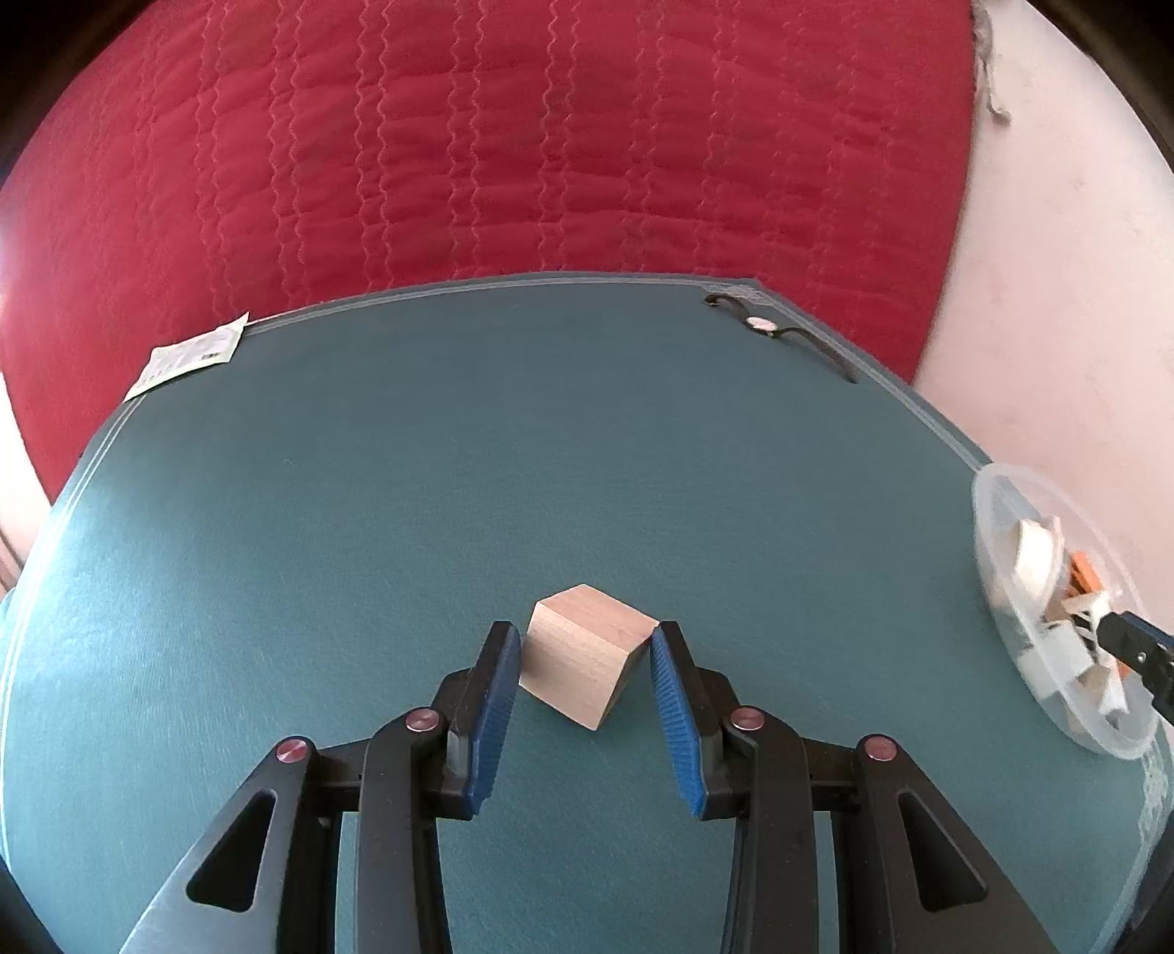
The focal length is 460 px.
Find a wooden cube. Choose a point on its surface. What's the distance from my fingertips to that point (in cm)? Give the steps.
Where the fingertips would meet: at (588, 635), depth ~ 13.1 cm
Wooden cube: at (591, 665), depth ~ 11.8 cm
Forward = object depth - fingertip depth = 11.8 - 13.1 = -1.3 cm
Right of the fingertips ~ 0.1 cm
Down from the fingertips ~ 0.5 cm
Distance = sqrt(forward**2 + right**2 + down**2) = sqrt((-1.3)**2 + 0.1**2 + 0.5**2) = 1.4 cm
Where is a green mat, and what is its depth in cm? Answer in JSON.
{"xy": [367, 514], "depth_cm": 19.0}
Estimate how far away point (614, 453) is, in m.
0.233
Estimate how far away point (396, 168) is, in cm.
33.9
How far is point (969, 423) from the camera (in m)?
0.664
